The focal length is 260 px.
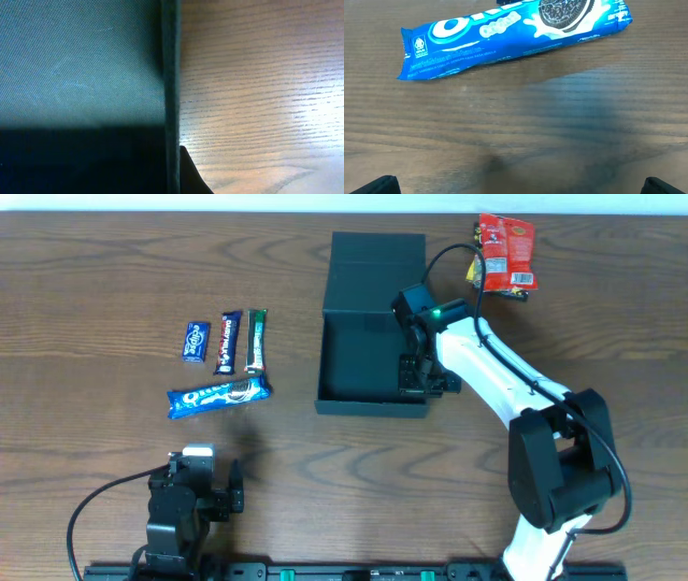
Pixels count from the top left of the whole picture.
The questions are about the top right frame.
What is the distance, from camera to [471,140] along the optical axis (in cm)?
19.3

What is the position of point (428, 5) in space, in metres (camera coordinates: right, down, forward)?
(-0.089, -0.094, 0.265)

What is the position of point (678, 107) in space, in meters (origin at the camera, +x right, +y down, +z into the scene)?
(0.122, 0.008, 0.193)

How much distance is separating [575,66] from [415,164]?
14.6cm

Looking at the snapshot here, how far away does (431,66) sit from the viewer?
19.6cm

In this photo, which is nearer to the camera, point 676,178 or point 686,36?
point 676,178

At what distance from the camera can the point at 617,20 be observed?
20.0 cm

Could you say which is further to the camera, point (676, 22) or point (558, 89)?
point (676, 22)

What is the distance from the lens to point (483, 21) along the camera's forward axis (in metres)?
0.193

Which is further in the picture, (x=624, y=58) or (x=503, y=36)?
(x=624, y=58)

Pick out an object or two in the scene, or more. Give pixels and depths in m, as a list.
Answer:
- blue Oreo packet (516,27): 0.192 m

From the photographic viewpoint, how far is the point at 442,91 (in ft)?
0.705

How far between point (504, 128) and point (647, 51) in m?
0.137

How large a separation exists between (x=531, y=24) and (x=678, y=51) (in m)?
0.127

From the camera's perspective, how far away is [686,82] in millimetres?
202

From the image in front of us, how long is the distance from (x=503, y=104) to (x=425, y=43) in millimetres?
75

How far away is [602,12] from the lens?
0.640 feet

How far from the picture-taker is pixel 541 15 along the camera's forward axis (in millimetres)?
193
